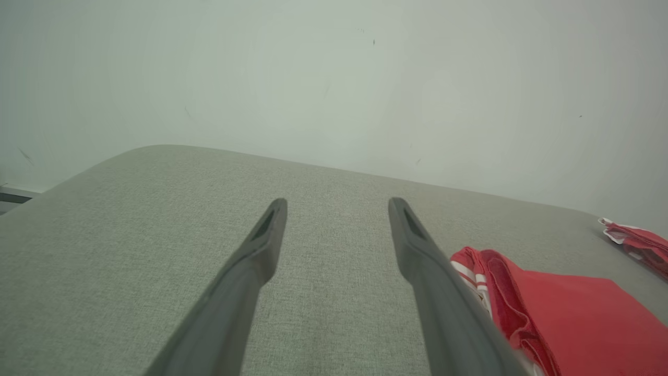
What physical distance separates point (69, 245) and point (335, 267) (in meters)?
0.26

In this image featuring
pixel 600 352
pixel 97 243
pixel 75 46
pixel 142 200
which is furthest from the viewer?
pixel 75 46

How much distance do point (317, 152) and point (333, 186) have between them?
0.26 meters

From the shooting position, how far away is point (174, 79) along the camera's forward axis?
54.2cm

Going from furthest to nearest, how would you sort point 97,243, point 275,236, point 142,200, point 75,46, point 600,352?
point 75,46, point 142,200, point 97,243, point 600,352, point 275,236

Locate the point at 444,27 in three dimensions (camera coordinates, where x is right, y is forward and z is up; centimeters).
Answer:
(23.0, 51.5, 35.9)

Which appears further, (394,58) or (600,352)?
(394,58)

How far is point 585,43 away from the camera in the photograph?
53.1 cm

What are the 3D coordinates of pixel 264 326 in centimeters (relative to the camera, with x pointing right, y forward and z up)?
(-5.5, 19.5, -10.0)

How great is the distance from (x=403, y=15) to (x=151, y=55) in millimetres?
533

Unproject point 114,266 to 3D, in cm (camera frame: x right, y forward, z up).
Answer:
(-19.5, 21.4, -6.0)

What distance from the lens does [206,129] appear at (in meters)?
0.60

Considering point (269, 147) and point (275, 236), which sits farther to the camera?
point (269, 147)

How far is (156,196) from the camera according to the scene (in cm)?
30.7

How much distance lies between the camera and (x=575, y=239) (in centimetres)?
39.7

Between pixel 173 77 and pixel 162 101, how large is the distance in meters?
0.06

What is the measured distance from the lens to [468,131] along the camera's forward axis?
24.52 inches

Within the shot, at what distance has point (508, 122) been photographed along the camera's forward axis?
0.61 metres

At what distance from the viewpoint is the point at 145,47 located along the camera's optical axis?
0.51m

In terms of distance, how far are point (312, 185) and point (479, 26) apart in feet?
1.63

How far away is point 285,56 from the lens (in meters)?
0.53

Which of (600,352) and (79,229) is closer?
(600,352)

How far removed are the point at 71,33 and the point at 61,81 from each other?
0.11 metres
